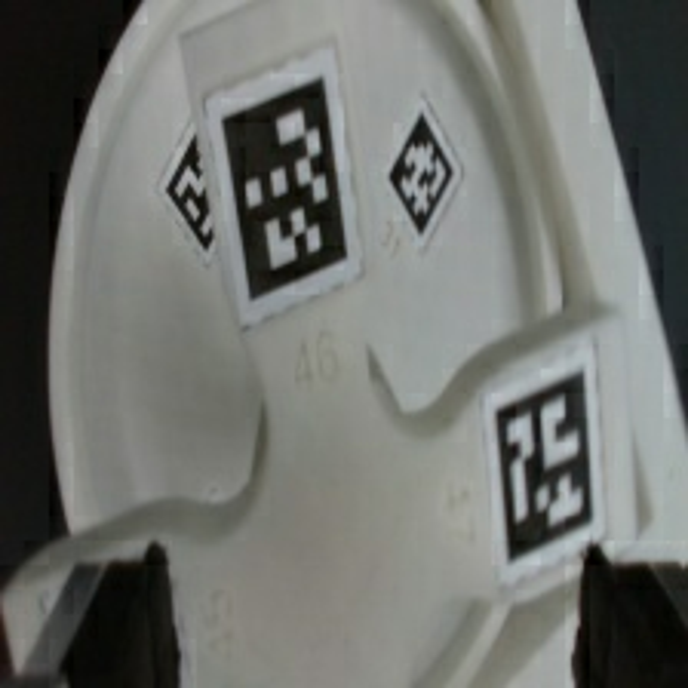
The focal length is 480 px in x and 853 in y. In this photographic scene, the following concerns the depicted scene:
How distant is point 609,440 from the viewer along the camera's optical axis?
0.109m

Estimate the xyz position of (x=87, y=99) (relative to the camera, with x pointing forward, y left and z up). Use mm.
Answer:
(188, 101, 52)

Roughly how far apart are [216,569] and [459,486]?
5.2cm

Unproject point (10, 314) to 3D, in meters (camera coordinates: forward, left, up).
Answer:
(0.194, 0.135, 0.005)

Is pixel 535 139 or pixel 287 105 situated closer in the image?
pixel 287 105

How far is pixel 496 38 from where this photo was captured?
189mm

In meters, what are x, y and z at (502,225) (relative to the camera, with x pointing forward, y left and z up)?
(0.208, -0.066, 0.027)

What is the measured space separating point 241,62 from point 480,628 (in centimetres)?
17.9

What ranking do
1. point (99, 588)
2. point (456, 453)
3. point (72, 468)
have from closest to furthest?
point (99, 588) < point (456, 453) < point (72, 468)

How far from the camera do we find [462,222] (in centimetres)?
20.7

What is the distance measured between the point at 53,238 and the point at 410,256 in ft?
0.470

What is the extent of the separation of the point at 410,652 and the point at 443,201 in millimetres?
124

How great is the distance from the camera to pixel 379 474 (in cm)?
10.2

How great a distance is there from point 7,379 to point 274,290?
0.526 ft

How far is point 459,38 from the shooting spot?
0.632ft

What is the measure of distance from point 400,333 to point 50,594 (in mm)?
143

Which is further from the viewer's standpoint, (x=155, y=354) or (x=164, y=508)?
(x=155, y=354)

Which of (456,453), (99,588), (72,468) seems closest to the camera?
(99,588)

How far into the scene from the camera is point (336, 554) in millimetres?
103

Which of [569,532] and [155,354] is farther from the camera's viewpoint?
[155,354]

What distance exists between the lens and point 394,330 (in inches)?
8.21

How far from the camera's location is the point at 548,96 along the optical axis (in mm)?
181

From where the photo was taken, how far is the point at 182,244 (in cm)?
19.5
